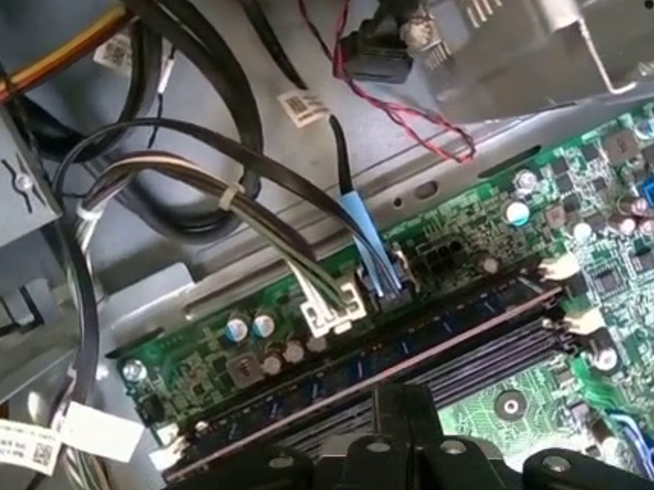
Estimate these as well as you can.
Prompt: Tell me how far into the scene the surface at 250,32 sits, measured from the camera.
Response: The range from the camera to the surface at 250,32 is 21.5 cm.

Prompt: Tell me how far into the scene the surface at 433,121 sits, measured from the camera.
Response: The range from the camera to the surface at 433,121 is 21.8 cm.

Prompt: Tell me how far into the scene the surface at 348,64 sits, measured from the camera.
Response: The range from the camera to the surface at 348,64 is 16.9 cm.

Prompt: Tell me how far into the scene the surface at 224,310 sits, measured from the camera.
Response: The range from the camera to the surface at 224,310 is 22.2 cm.

